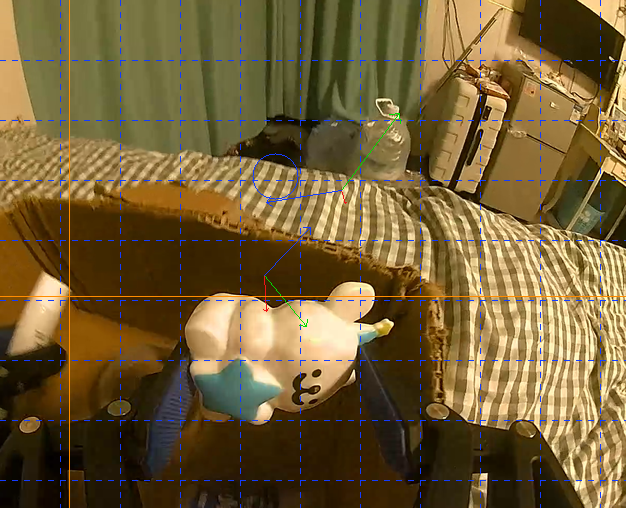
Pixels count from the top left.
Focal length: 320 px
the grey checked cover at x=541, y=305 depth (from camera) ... 277 mm
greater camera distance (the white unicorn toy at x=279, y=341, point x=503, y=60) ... point x=503, y=60
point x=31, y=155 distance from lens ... 395 mm
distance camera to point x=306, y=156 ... 1707 mm
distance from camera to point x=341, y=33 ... 1587 mm
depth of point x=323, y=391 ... 106 mm
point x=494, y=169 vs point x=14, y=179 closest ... point x=14, y=179
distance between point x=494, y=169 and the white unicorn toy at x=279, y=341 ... 1805 mm
